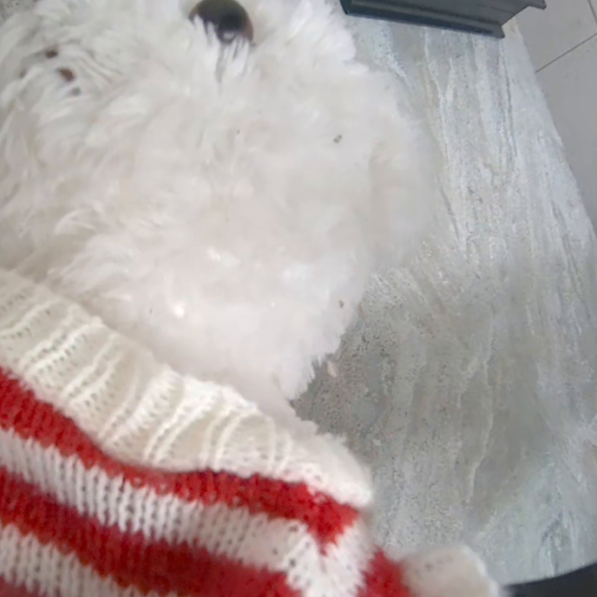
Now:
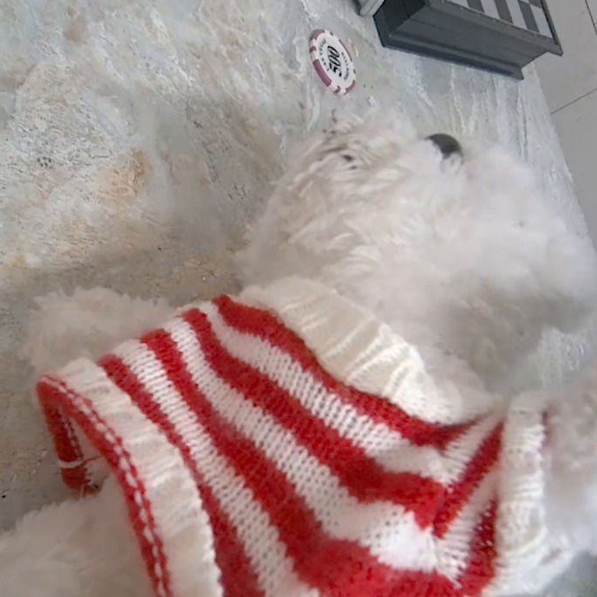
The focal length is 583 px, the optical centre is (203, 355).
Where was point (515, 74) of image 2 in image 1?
[496, 32]
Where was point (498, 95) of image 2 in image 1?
[477, 57]
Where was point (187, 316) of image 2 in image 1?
moved
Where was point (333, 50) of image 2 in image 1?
hidden
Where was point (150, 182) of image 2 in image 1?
hidden
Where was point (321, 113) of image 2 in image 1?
hidden
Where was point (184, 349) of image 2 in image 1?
moved
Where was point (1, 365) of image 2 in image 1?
out of view
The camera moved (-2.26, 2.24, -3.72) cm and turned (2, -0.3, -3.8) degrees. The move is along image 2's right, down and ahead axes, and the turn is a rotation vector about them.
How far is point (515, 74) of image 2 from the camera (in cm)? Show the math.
Same point in image 1: (496, 32)
Lens distortion: small, but non-square pixels can throw off triangulation
Depth ~ 56.0 cm
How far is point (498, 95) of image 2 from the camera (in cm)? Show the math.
Same point in image 1: (477, 57)
Lens distortion: small, but non-square pixels can throw off triangulation
Depth ~ 53.1 cm
